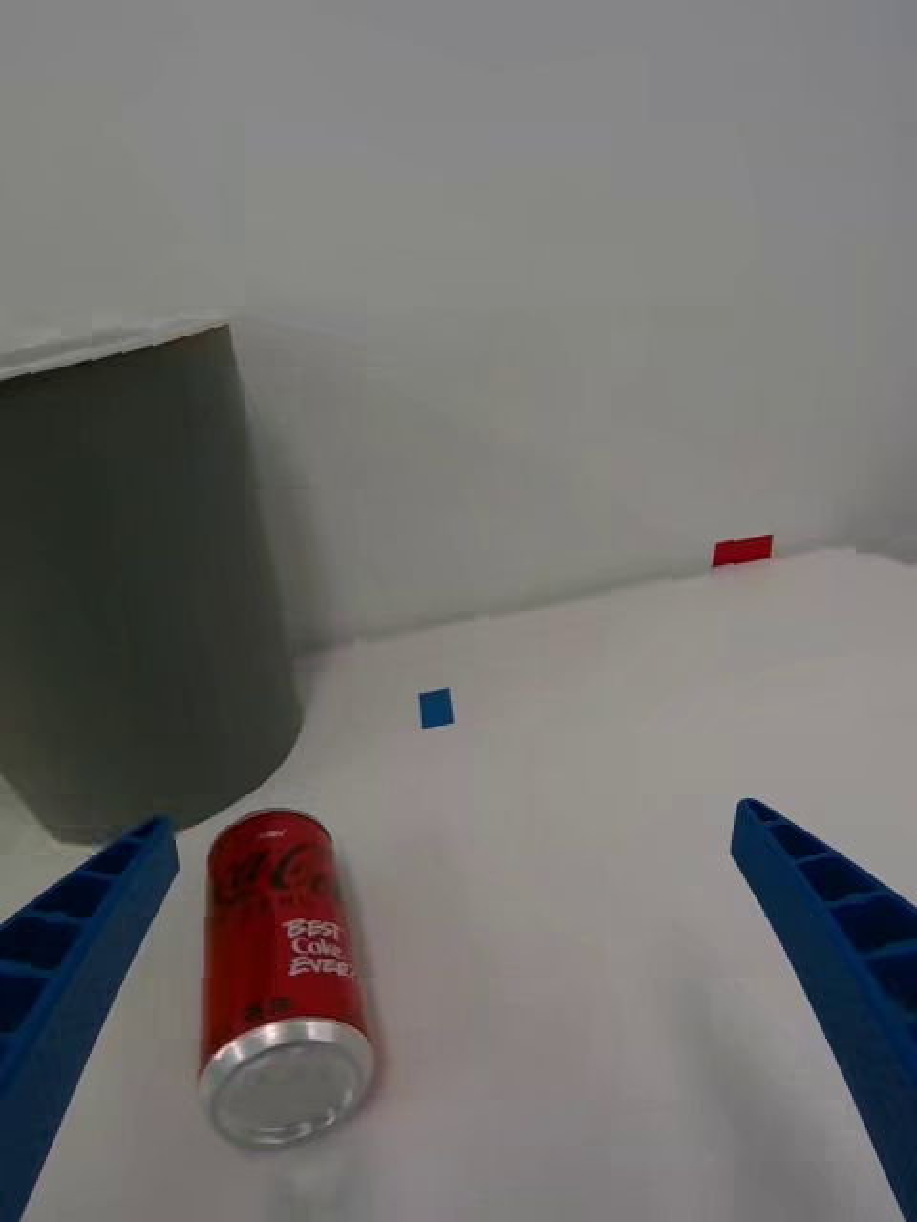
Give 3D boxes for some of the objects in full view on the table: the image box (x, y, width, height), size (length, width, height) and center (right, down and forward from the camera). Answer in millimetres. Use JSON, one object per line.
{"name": "red soda can", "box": [199, 810, 175, 338], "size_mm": [100, 49, 53], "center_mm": [-61, 126, 266]}

